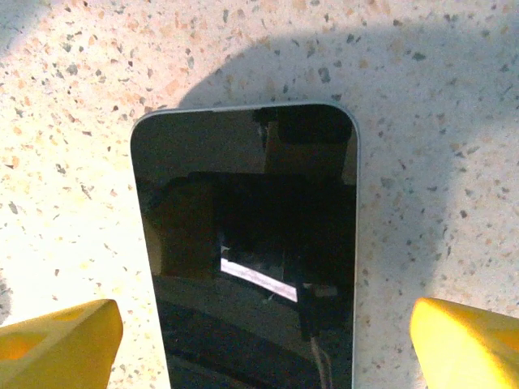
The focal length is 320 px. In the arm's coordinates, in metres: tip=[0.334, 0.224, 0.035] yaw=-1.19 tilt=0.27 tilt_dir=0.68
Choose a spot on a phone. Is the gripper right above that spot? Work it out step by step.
Phone: at (247, 192)
Where the gripper would land: (269, 285)
Error right in the picture ≈ -0.007 m
Error up in the picture ≈ 0.034 m
Picture right, in the arm's axes = (cos(yaw), sin(yaw)) = (cos(-1.19), sin(-1.19)) = (0.372, -0.928)
Picture up, in the arm's axes = (-sin(yaw), cos(yaw)) = (0.928, 0.372)
Move = error right · picture right + error up · picture up = -0.007 · (0.372, -0.928) + 0.034 · (0.928, 0.372) = (0.029, 0.019) m
New position = tip + move = (0.334, 0.224) + (0.029, 0.019) = (0.363, 0.243) m
Distance to move = √(0.029² + 0.019²) = 0.035 m
Lined up (within 0.02 m)? 0.035 ≥ 0.02, so no
